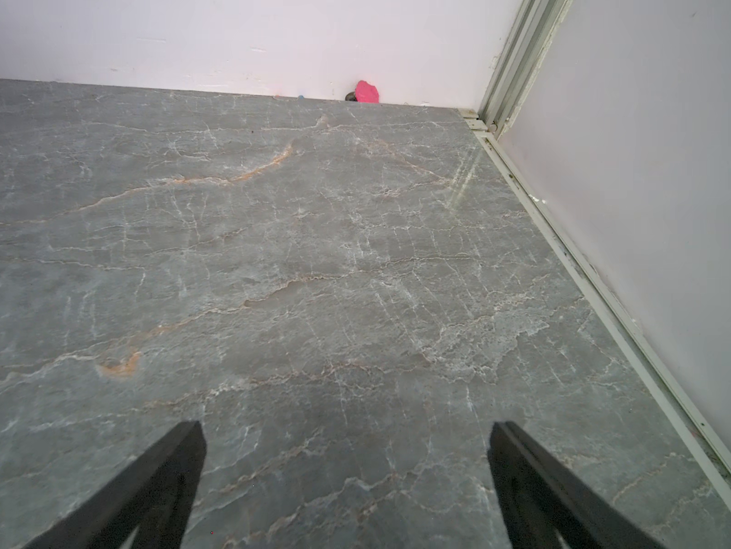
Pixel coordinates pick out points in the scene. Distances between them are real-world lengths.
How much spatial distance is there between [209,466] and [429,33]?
424mm

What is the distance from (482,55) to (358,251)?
312 millimetres

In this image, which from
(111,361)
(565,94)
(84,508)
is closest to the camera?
(84,508)

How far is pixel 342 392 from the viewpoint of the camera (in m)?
0.169

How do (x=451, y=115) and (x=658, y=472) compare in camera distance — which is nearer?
(x=658, y=472)

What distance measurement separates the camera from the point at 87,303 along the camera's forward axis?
0.555 feet

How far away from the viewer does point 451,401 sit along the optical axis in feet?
0.583

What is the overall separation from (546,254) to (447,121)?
20.0 cm

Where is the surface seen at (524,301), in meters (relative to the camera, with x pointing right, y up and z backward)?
(0.114, -0.018, -0.232)

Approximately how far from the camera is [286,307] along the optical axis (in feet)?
0.629

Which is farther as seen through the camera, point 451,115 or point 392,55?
point 451,115

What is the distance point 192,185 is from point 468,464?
0.858ft

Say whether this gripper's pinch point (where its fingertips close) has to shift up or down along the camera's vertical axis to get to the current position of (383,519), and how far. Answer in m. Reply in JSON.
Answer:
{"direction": "down", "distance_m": 0.053}

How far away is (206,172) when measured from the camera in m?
0.253

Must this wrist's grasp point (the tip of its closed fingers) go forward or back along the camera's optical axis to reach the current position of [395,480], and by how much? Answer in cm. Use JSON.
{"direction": "forward", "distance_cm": 5.4}

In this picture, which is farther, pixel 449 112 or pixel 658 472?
pixel 449 112

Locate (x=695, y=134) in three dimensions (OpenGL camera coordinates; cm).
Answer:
(24.6, 9.8, -24.7)

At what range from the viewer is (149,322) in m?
0.170

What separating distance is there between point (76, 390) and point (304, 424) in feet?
0.377

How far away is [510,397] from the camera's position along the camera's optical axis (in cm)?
18.7

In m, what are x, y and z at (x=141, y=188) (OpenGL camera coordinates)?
(-0.177, 0.063, -0.228)

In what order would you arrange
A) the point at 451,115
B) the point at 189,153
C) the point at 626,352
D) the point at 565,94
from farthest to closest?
the point at 451,115, the point at 565,94, the point at 189,153, the point at 626,352

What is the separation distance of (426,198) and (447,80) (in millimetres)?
205

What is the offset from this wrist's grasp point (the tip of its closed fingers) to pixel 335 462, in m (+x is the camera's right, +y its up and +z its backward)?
(-0.008, -0.036, -0.053)

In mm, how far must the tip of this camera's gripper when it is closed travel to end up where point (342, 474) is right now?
64

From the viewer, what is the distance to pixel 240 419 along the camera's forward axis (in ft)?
0.495

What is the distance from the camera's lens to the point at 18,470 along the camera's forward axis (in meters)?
0.123
